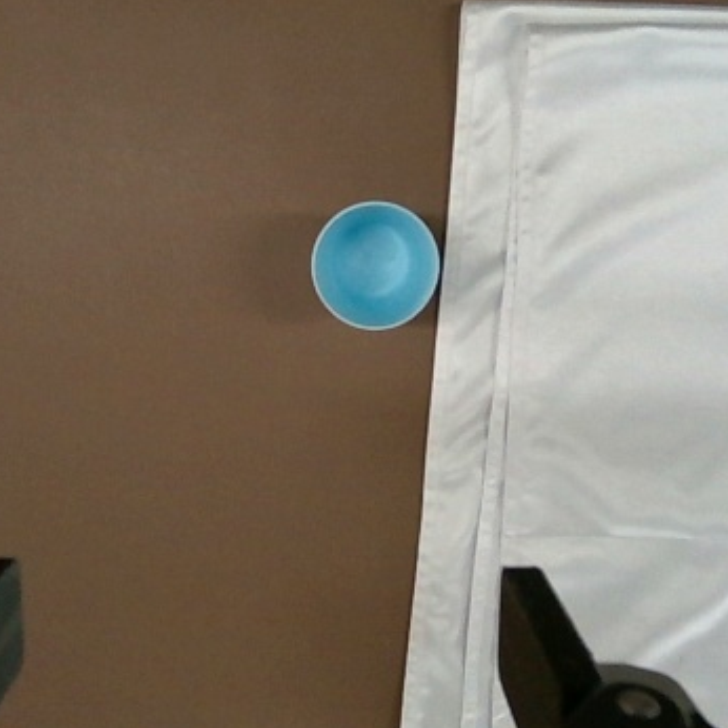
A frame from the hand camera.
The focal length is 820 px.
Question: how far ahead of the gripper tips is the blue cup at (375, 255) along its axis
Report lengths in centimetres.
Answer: 41.2 centimetres

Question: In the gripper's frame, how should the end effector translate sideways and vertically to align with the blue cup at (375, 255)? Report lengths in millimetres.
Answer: right by 53 millimetres, then up by 54 millimetres

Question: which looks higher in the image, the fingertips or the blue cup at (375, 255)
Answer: the blue cup at (375, 255)

